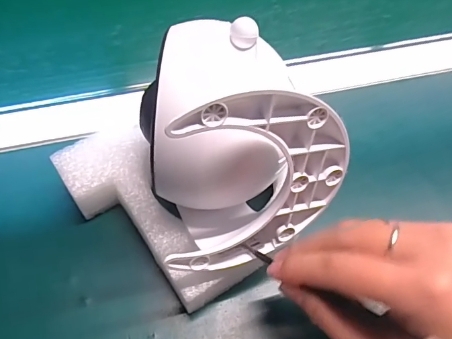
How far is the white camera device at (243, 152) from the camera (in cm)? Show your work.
Edge pixels: (240, 16), (240, 265)
Actual size: about 14.7 cm
Apparent size = 265 - 16 = 249 px
Focal length: about 400 px
Depth = focal length * actual size / apparent size = 400 * 14.7 / 249 = 23.6 cm
